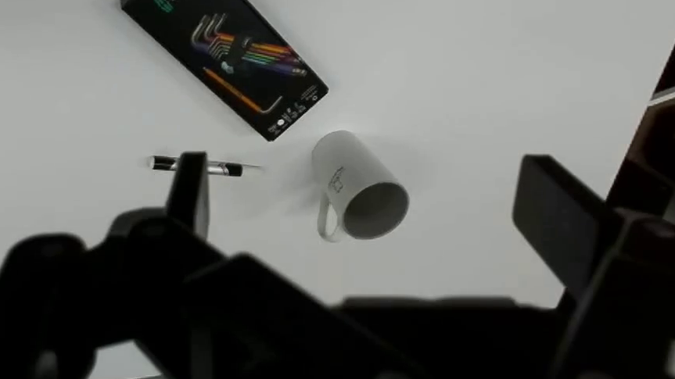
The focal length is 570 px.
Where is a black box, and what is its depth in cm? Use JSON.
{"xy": [183, 1], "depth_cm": 58.3}
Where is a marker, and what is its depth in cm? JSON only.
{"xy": [163, 163], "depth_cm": 69.8}
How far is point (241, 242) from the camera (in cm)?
80.1
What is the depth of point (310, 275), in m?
0.872
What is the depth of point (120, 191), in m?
0.709
